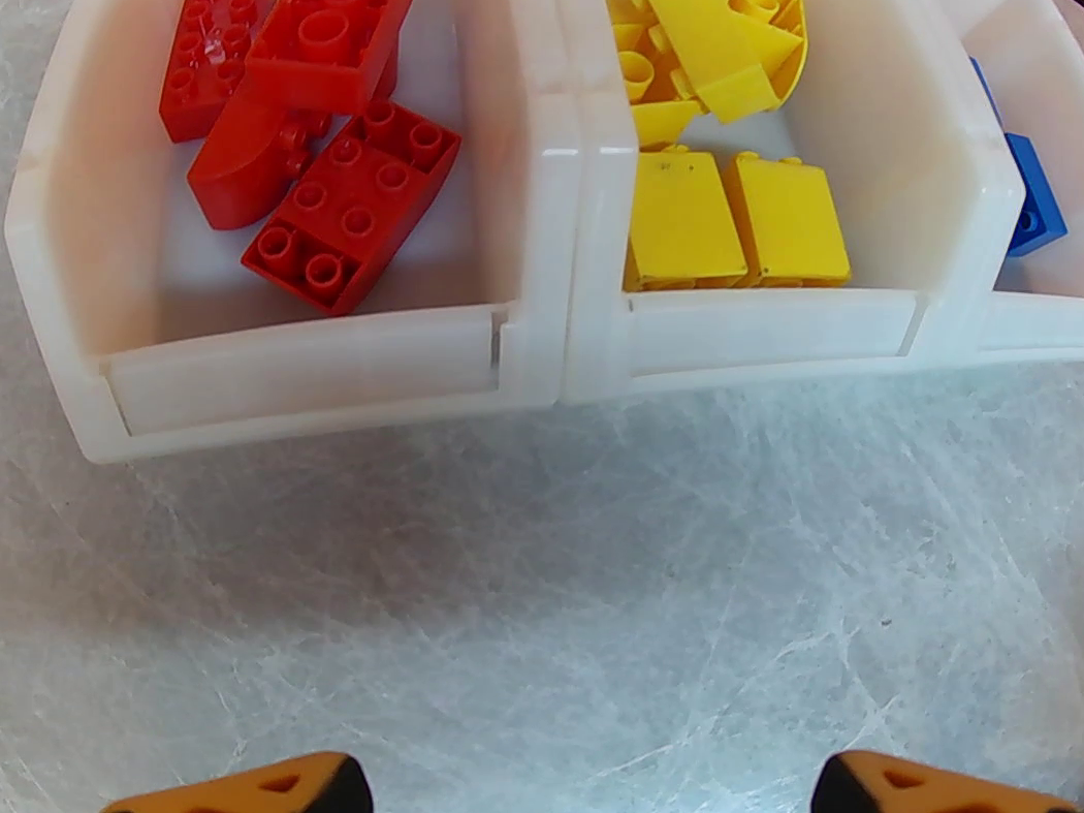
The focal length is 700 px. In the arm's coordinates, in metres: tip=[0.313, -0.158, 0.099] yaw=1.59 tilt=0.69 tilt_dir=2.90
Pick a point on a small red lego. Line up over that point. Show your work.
Small red lego: at (327, 39)
Where the gripper would land: (466, 670)
Offset right in the image ≈ -0.050 m
Offset up in the image ≈ 0.156 m
Image right, in the arm's axes = (cos(yaw), sin(yaw)) = (cos(1.59), sin(1.59)) = (-0.019, 1.000)
Image up, in the arm's axes = (-sin(yaw), cos(yaw)) = (-1.000, -0.019)
Move = offset right × image right + offset up × image up = -0.050 × (-0.019, 1.000) + 0.156 × (-1.000, -0.019) = (-0.155, -0.053) m
Target = tip + move = (0.313, -0.158) + (-0.155, -0.053) = (0.158, -0.211) m
Distance to move = √((-0.155)² + (-0.053)²) = 0.164 m
Lined up already (within 0.02 m)? 0.164 ≥ 0.02, so no
